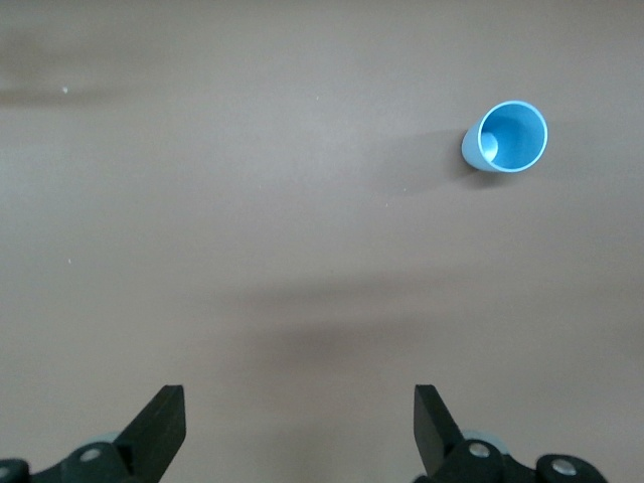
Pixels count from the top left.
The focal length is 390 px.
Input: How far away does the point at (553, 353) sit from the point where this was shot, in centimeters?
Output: 58.3 centimeters
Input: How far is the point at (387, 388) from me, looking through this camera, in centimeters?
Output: 59.7 centimeters
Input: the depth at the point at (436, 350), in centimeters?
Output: 58.7 centimeters
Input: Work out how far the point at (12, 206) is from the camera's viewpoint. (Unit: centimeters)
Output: 57.6 centimeters
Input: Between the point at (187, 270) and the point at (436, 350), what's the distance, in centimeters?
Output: 39.2 centimeters
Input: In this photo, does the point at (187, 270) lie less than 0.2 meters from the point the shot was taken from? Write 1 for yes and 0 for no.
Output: 0
